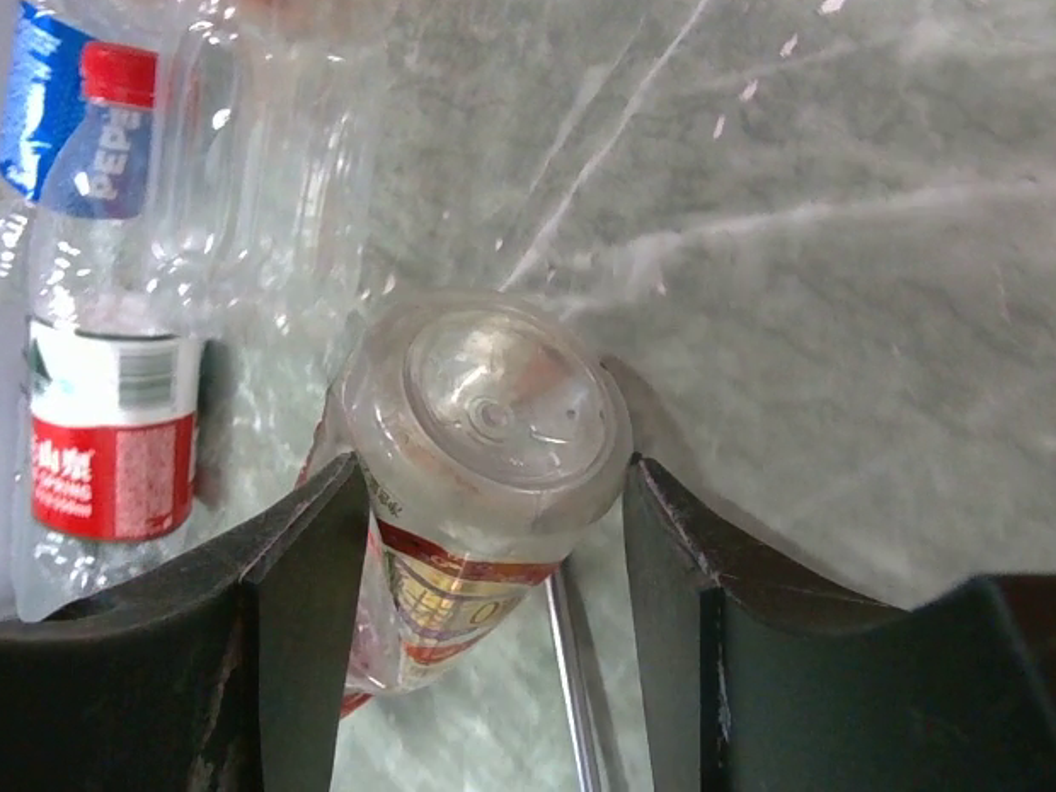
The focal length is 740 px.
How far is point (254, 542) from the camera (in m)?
0.097
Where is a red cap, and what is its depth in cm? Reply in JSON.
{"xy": [118, 67], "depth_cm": 26.1}
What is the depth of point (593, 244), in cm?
17.5
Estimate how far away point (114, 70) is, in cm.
26.1
